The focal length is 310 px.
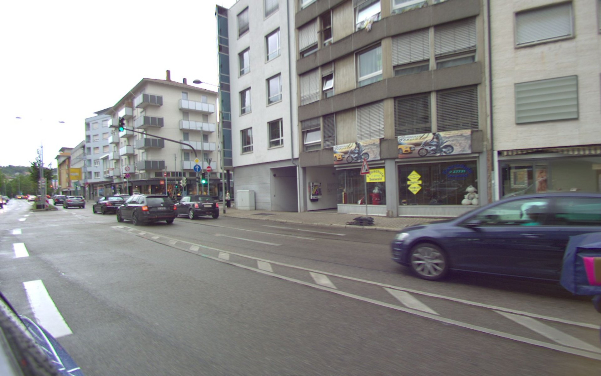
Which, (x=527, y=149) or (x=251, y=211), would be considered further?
(x=251, y=211)

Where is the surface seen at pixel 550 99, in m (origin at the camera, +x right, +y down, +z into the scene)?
(10.30, -3.43, 12.63)

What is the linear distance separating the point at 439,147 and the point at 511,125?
2806 millimetres

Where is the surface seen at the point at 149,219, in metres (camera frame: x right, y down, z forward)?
(-6.48, 1.39, 13.82)

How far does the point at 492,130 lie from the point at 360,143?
572 cm

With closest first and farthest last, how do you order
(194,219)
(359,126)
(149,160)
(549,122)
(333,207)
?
1. (549,122)
2. (359,126)
3. (194,219)
4. (333,207)
5. (149,160)

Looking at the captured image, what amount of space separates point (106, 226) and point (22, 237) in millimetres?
3875

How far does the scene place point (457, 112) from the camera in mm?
14239

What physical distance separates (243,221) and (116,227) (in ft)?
19.1

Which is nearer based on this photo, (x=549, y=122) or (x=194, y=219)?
(x=549, y=122)

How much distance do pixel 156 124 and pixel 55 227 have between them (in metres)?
30.0

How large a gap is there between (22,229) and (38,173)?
34.6 meters

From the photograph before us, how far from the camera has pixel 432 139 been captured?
1403 cm

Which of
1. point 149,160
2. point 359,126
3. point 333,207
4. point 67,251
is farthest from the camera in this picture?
point 149,160

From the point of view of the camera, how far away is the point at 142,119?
40.3m

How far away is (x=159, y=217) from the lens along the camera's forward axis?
13835 mm

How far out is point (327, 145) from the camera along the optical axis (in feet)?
59.8

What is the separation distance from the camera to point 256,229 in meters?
12.9

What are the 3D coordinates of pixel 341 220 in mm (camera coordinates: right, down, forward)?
(2185, 1561, 14940)

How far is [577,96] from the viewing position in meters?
11.9

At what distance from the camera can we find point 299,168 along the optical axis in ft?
65.3

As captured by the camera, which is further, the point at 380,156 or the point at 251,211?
the point at 251,211

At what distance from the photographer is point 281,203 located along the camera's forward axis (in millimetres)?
23104
